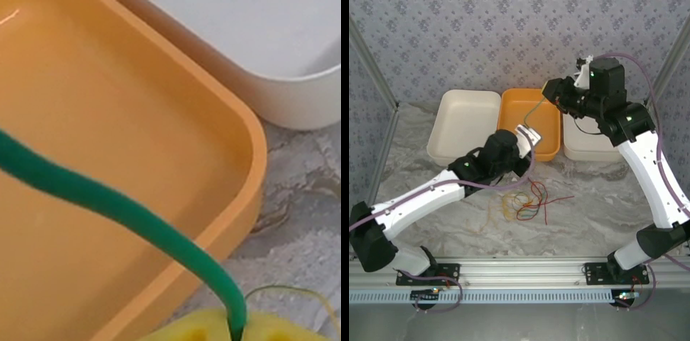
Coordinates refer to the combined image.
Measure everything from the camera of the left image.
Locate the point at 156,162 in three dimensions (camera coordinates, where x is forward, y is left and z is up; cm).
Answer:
(41.3, 0.9, 0.6)

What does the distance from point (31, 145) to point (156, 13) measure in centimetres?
14.5

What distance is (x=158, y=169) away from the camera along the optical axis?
0.410 metres

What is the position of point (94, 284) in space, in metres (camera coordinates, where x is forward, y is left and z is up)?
(0.383, 0.049, -0.073)

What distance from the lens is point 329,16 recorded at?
1.420ft

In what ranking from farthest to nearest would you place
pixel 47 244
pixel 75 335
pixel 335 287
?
pixel 47 244 > pixel 75 335 > pixel 335 287

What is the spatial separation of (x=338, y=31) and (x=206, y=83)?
14.3 centimetres

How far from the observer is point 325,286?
13.38 inches

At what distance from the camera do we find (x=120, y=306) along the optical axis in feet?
1.214

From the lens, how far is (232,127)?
1.150 ft

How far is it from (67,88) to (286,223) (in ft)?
0.705

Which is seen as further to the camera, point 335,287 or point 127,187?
point 127,187

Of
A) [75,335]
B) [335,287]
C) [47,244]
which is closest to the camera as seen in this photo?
[335,287]

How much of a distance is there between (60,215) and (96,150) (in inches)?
2.13

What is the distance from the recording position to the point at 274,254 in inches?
14.14

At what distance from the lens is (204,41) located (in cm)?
35.7

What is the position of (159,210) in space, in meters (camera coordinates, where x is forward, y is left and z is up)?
(0.394, 0.007, -0.027)

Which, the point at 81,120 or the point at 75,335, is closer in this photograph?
the point at 75,335

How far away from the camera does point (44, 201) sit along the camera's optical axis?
0.425 m

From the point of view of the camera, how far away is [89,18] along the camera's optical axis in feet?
1.486

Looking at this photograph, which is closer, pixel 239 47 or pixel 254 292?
pixel 254 292

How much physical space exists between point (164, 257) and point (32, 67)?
0.218 m

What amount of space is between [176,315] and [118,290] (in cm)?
4.2
